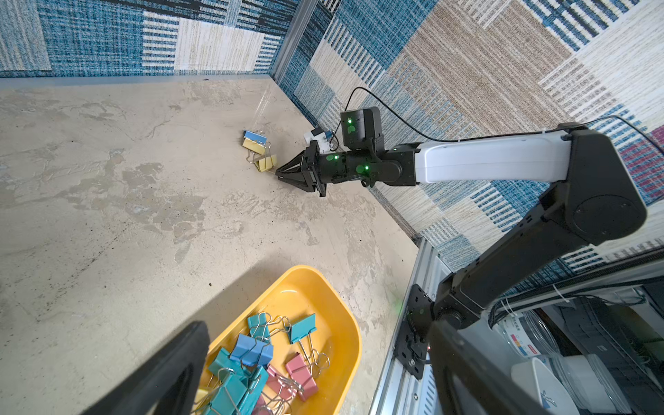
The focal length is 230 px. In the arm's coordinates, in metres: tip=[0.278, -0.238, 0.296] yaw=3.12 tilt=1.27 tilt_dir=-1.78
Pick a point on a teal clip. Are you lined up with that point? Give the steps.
Teal clip: at (303, 327)
Spot straight below the gripper: (197, 397)
Error right in the image ≈ 0.127 m
Error up in the image ≈ 0.087 m
Image right, in the arm's axes = (cos(yaw), sin(yaw)) = (cos(3.12), sin(3.12)) = (-1.000, 0.022)
Image up, in the arm's axes = (-sin(yaw), cos(yaw)) = (-0.022, -1.000)
Move = error right × image right + error up × image up = 0.127 × (-1.000, 0.022) + 0.087 × (-0.022, -1.000) = (-0.129, -0.084) m
Goal = tip + move = (0.278, -0.238) + (-0.129, -0.084) = (0.149, -0.322) m
Distance to move = √((-0.129)² + (-0.084)²) = 0.154 m
Lined up (within 0.02 m)? 0.154 ≥ 0.02, so no
